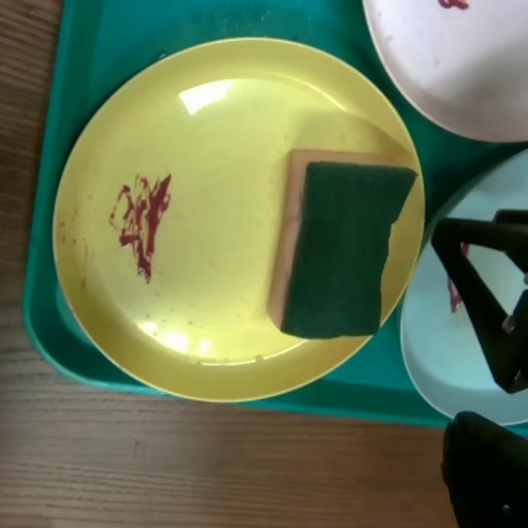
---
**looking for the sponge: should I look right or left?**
Right

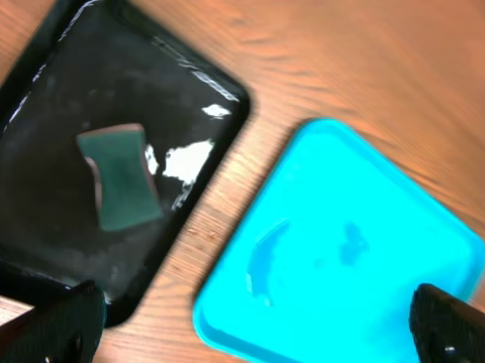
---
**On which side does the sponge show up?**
Left

